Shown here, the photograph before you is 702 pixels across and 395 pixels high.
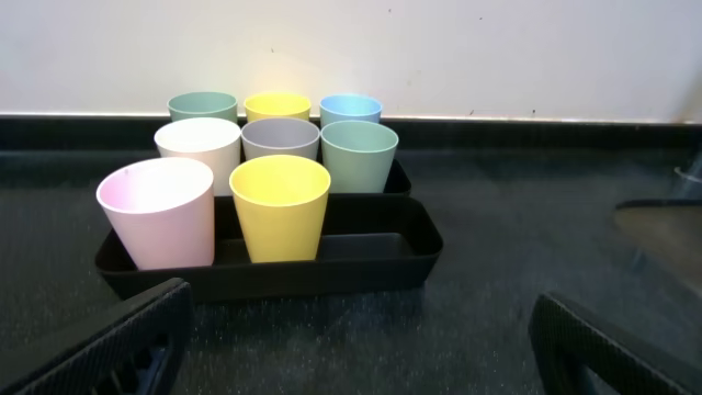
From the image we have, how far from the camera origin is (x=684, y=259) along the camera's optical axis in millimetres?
359

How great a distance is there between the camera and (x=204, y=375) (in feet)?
0.74

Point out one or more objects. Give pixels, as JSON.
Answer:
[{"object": "pink cup", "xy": [159, 211]}, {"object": "yellow cup", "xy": [279, 205]}, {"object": "tray", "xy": [362, 258]}]

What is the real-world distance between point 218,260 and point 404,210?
173 millimetres

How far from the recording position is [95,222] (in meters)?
0.34

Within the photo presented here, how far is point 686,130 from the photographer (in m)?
0.57

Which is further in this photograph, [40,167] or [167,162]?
[40,167]

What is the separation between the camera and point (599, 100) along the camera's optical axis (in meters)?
0.54

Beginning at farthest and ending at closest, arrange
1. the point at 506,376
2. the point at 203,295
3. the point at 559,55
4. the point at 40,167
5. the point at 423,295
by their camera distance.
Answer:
the point at 559,55, the point at 40,167, the point at 423,295, the point at 203,295, the point at 506,376

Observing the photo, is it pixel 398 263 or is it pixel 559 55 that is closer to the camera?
pixel 398 263

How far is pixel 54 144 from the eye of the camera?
0.43 meters

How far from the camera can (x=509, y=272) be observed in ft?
1.06

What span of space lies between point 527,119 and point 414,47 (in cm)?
21.2

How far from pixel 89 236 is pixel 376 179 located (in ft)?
0.89

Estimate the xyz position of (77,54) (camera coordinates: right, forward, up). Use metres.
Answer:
(-0.301, 0.399, 0.163)

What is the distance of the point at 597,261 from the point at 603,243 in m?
0.04

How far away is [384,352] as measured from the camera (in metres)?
0.25

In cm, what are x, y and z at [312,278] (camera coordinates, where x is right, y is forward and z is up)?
(-2.3, 26.8, -6.0)
